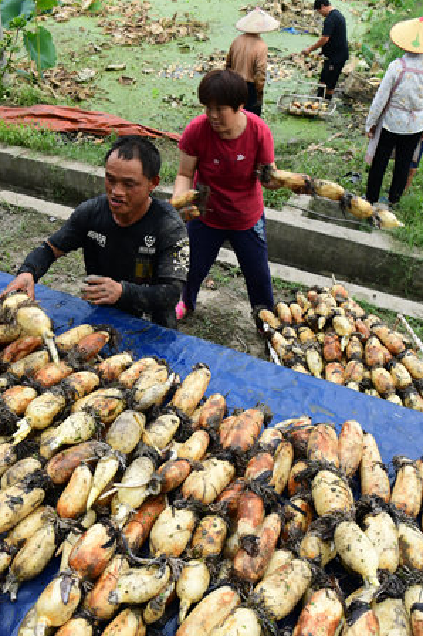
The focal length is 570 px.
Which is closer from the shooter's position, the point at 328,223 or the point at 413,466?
the point at 413,466

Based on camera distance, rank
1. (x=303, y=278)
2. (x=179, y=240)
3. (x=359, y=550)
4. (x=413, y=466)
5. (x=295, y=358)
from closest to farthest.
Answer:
(x=359, y=550) < (x=413, y=466) < (x=179, y=240) < (x=295, y=358) < (x=303, y=278)

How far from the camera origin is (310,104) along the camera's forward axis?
8257 millimetres

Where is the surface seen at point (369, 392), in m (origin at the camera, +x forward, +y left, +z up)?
(3.45, -0.94, -0.45)

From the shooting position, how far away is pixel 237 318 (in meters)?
4.84

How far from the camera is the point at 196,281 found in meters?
4.54

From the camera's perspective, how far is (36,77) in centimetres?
845

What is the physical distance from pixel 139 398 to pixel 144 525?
59cm

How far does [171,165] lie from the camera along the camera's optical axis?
6464 millimetres

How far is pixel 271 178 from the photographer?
3844mm

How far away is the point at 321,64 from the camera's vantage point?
10172 millimetres

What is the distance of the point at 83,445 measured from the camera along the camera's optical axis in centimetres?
215

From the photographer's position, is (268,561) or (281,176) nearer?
(268,561)

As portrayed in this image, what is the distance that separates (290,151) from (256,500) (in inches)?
234

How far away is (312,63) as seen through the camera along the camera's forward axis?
402 inches

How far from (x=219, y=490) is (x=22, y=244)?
397cm

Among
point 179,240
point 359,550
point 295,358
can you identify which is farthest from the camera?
point 295,358

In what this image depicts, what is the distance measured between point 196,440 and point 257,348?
226 cm

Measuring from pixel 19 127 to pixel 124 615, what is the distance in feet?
20.3

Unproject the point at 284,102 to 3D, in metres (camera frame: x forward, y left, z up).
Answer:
(8.51, -1.06, 3.12)

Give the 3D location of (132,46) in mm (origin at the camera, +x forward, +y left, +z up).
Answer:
(10354, 1408, 4836)

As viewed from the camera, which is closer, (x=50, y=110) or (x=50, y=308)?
(x=50, y=308)

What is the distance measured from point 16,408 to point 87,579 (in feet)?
2.63
